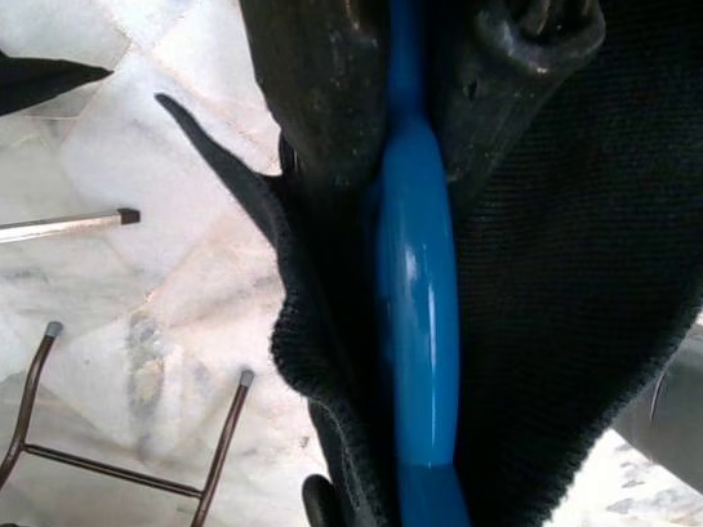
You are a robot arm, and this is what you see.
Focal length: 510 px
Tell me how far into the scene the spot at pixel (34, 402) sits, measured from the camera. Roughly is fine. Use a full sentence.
The estimated depth of the spot at pixel (34, 402) from the camera is 1141 mm.
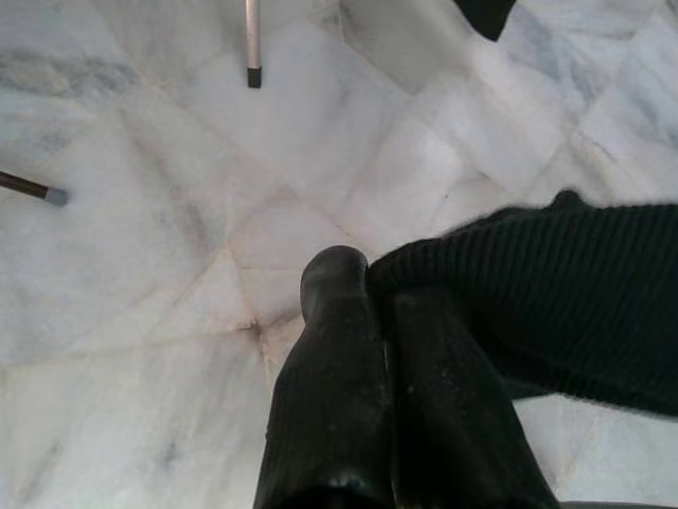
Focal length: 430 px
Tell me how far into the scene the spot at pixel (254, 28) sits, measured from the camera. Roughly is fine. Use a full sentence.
The estimated depth of the spot at pixel (254, 28) from the camera is 710 mm.
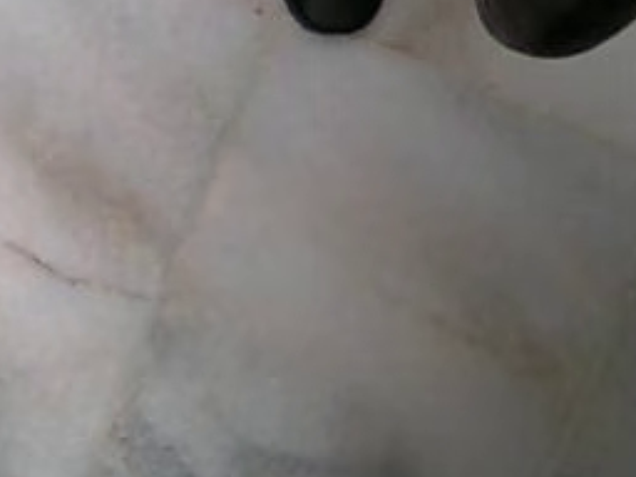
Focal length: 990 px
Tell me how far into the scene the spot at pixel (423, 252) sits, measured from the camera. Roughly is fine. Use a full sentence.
The estimated depth of the spot at pixel (423, 252) from the camera is 663 mm.
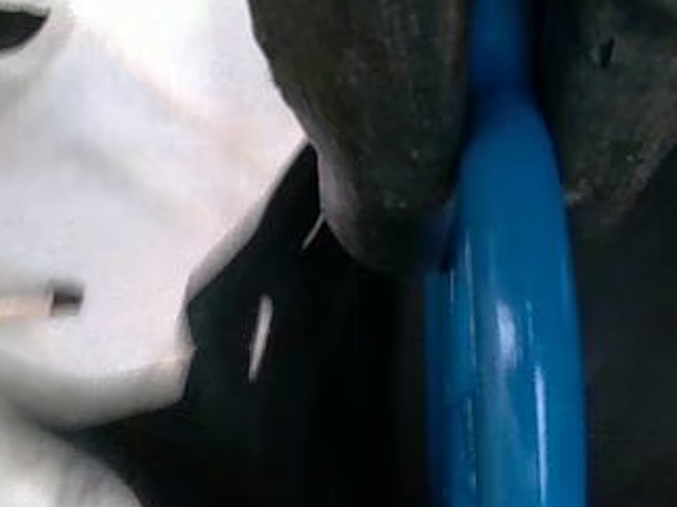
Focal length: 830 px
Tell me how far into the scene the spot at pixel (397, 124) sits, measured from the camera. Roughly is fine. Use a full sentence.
The estimated depth of the spot at pixel (397, 124) from the camera is 65 mm.
